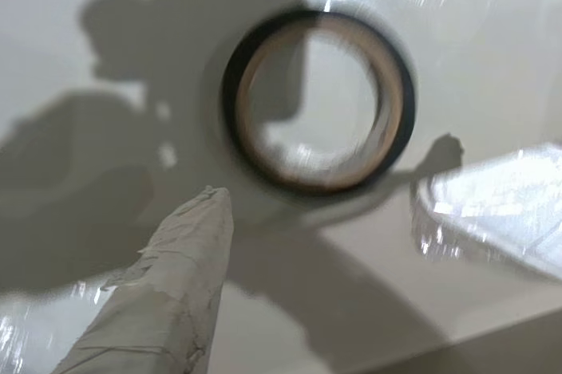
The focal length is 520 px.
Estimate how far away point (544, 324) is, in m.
0.470
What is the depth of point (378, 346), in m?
0.465
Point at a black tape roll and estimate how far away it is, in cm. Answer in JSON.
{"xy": [291, 23], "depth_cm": 33.1}
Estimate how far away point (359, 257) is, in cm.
42.2
